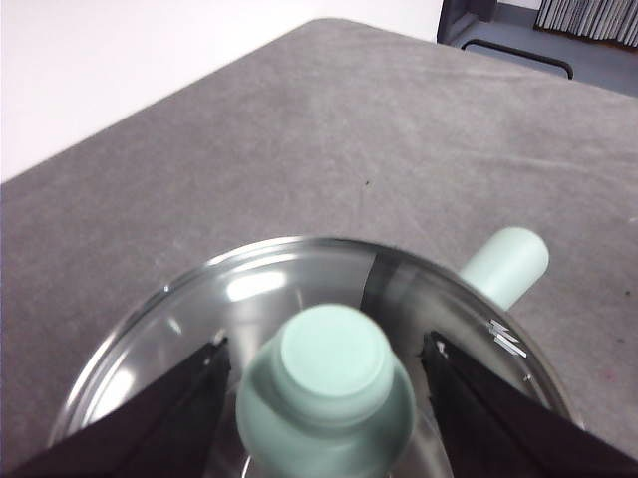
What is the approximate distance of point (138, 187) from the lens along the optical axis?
43.7 centimetres

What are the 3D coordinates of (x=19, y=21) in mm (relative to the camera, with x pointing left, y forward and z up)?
(269, 394, 191)

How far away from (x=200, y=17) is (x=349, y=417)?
0.579 m

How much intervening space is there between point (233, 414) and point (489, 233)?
1.083ft

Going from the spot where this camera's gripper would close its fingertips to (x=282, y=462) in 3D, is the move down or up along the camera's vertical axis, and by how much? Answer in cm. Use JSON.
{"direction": "down", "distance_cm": 2.6}

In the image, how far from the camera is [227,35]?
0.613 m

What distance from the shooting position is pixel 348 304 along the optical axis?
190 millimetres

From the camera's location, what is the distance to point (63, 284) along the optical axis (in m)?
0.353

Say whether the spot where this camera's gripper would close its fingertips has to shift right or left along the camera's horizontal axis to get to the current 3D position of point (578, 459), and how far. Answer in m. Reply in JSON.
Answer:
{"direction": "right", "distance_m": 0.036}

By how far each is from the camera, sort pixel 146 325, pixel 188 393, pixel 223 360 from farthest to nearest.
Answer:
pixel 146 325 → pixel 223 360 → pixel 188 393

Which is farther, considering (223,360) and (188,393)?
(223,360)

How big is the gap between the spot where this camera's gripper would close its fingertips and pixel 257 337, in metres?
0.061

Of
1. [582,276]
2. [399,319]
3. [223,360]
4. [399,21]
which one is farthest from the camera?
[399,21]

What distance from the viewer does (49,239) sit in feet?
1.263

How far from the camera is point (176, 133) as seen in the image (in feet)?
1.655

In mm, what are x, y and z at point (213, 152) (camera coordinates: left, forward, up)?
(120, 483, 92)

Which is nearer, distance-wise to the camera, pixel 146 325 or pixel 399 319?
pixel 146 325

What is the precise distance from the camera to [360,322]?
11.7cm

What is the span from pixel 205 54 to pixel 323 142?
22.1 cm

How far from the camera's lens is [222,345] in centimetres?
11.6

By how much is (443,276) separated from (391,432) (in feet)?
0.263

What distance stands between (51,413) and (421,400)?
0.241m

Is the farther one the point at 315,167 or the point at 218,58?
the point at 218,58

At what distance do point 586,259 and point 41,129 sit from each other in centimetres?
52.7

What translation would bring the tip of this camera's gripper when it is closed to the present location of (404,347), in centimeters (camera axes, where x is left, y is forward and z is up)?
(-3.0, 5.4, -1.3)

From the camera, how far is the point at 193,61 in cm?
58.1

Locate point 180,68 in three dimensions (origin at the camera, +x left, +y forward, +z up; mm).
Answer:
(181, 568, 214)
